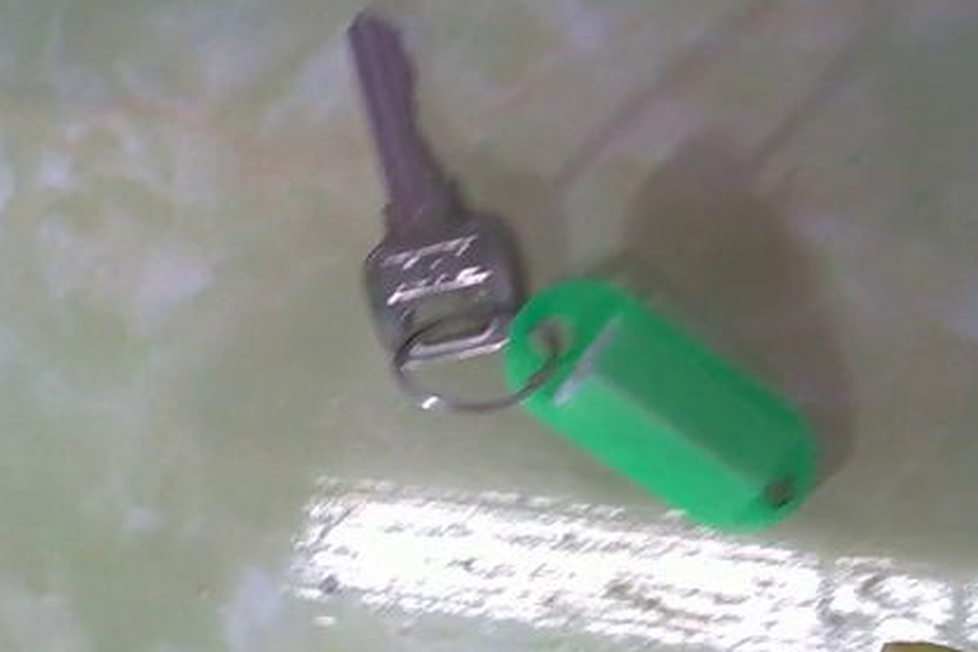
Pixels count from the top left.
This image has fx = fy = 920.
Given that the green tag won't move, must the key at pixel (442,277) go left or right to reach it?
right
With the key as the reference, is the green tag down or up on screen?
down
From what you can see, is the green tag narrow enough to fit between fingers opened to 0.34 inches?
Nope.
